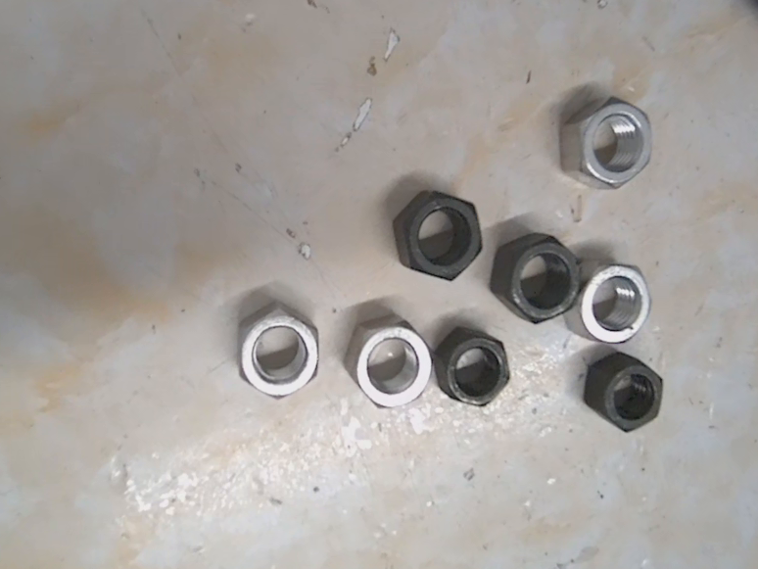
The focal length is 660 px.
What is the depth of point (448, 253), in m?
0.20
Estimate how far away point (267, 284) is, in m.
0.20
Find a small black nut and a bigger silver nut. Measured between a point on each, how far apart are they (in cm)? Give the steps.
Small black nut: pixel (467, 362), depth ≈ 21.3 cm
Bigger silver nut: pixel (610, 133), depth ≈ 21.1 cm
Difference in the image plane ≈ 8.3 cm
Depth difference = 21.3 - 21.1 = 0.2 cm
Straight-line distance = sqrt(difference in the image plane^2 + depth difference^2) = sqrt(8.3^2 + 0.2^2) = 8.3 cm
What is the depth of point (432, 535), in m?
0.22
